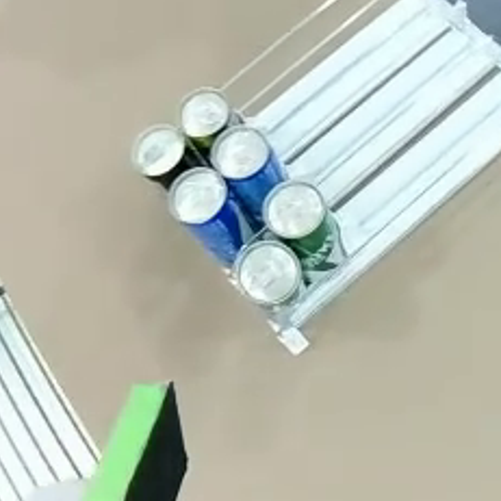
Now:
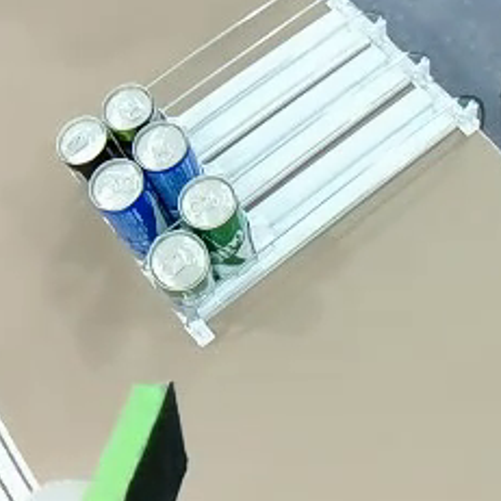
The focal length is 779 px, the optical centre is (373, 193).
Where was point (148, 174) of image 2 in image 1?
[230, 182]
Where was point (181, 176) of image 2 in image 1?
[264, 182]
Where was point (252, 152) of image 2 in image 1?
[336, 149]
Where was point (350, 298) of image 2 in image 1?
[447, 296]
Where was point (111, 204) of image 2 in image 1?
[193, 217]
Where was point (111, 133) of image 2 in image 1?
[188, 140]
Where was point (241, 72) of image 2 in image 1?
[319, 65]
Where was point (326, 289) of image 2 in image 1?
[422, 288]
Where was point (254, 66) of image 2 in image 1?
[332, 57]
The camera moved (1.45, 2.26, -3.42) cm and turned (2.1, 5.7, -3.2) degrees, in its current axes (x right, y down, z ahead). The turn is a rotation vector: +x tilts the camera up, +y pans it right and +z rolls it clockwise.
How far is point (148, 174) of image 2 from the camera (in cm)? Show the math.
Same point in image 1: (230, 182)
Lens distortion: too large to triangulate
Depth by eye ≈ 68.8 cm
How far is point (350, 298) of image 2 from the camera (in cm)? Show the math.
Same point in image 1: (447, 296)
Lens distortion: small
Corrected for the turn = (447, 296) rotated by (-2.1, -5.7, 3.2) degrees = (363, 327)
Disparity in y = 327 - 298 = 29 px
Pixels from centre = 327 - 193 = 134 px
Depth = (focal length * move down - pixels from centre * move ahead) / disparity = (779 * 2.26 - 134 * (-3.42)) / 29 = (1760.54 - (-458.28)) / 29 = 2218.82 / 29 = 76.5 cm
